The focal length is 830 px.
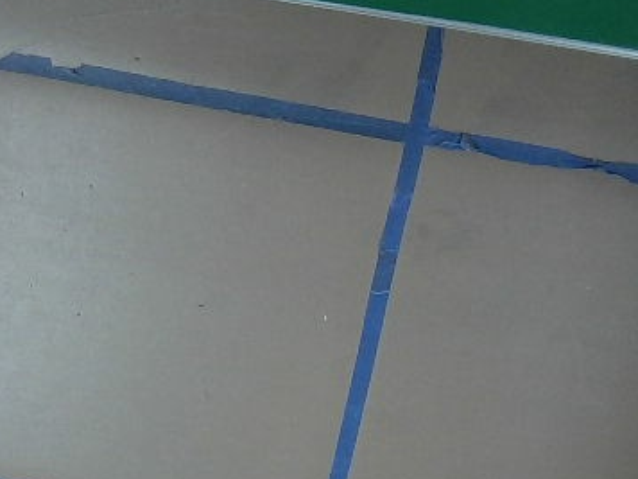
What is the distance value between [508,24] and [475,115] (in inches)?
3.31

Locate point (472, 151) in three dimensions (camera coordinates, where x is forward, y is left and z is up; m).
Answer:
(0.437, -0.078, 0.044)

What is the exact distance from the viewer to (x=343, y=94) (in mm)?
430

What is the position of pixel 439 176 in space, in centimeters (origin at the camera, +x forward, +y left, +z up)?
(43.9, -6.2, 3.2)

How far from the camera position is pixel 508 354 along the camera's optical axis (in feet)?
1.498

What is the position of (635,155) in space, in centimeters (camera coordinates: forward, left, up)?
(44.0, -15.9, 4.2)

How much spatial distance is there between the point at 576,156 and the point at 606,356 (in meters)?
0.109

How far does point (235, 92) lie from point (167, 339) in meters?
0.137

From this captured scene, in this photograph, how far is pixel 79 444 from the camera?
1.504ft

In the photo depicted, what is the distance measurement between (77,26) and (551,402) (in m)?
0.319

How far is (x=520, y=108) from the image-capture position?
0.434 m

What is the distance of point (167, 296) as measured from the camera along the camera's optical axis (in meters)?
0.445

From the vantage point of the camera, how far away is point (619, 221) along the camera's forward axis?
1.463 ft

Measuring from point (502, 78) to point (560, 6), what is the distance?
7.8cm

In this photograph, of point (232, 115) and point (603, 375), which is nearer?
point (232, 115)

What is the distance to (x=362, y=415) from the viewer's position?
18.12 inches

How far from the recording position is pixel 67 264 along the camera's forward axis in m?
0.440

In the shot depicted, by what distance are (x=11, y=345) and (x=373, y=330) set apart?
0.200 m

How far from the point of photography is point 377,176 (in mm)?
438

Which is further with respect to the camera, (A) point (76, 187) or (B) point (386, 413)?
(B) point (386, 413)
